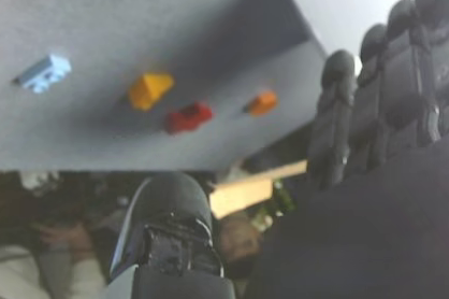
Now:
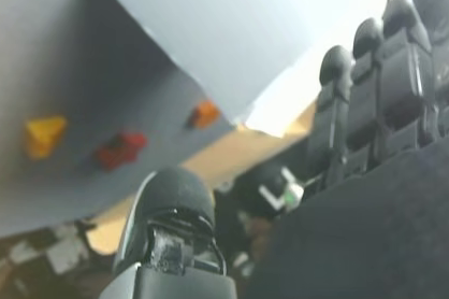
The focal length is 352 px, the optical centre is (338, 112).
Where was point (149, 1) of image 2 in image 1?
[324, 10]
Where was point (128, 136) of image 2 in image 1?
[201, 107]
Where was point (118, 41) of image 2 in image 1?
[249, 26]
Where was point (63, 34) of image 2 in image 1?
[220, 10]
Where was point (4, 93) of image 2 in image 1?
[149, 45]
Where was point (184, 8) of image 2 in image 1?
[355, 26]
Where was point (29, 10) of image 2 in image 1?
out of view
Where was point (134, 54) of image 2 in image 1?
[252, 40]
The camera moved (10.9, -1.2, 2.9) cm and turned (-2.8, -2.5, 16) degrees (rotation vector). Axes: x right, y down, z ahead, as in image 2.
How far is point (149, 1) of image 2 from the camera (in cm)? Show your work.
In image 1: (324, 10)
Lens distortion: small
With the camera's turn undone = (324, 10) rotated by (2.8, 2.5, -16) degrees = (309, -3)
Disparity in x = 309 - 149 = 160 px
Pixels from centre = 309 - 338 = -29 px
Depth = (focal length · move right - pixels from centre · move ahead) / disparity = (352 · 10.9 - (-29) · 2.9) / 160 = (3836.8 - (-84.1)) / 160 = 3920.9 / 160 = 24.5 cm
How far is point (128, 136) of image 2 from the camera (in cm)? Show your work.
In image 1: (201, 107)
Lens distortion: small
With the camera's turn undone = (201, 107) rotated by (2.8, 2.5, -16) degrees = (220, 125)
Disparity in x = 220 - 128 = 92 px
Pixels from centre = 220 - 338 = -118 px
Depth = (focal length · move right - pixels from centre · move ahead) / disparity = (352 · 10.9 - (-118) · 2.9) / 92 = (3836.8 - (-342.2)) / 92 = 4179 / 92 = 45.4 cm
